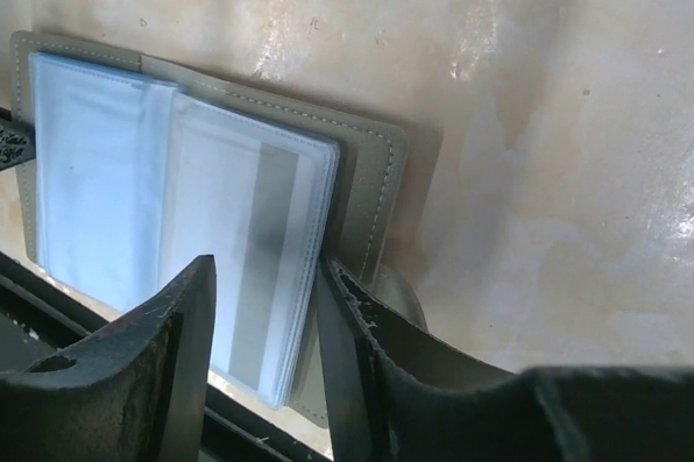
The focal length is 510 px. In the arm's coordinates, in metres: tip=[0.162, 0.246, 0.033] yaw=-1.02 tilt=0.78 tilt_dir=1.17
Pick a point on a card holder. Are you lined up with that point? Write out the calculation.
Card holder: at (177, 179)
Going straight down, the gripper lands at: (281, 253)
Offset right in the image ≈ -0.041 m
Offset up in the image ≈ 0.018 m
Image right, in the arm's axes = (cos(yaw), sin(yaw)) = (cos(-1.02), sin(-1.02)) = (0.523, -0.852)
Image up, in the arm's axes = (-sin(yaw), cos(yaw)) = (0.852, 0.523)
Move = offset right × image right + offset up × image up = -0.041 × (0.523, -0.852) + 0.018 × (0.852, 0.523) = (-0.006, 0.044) m
Goal = tip + move = (0.162, 0.246) + (-0.006, 0.044) = (0.156, 0.290) m
Distance to move = √((-0.006)² + 0.044²) = 0.044 m
Lined up (within 0.02 m)? 0.044 ≥ 0.02, so no
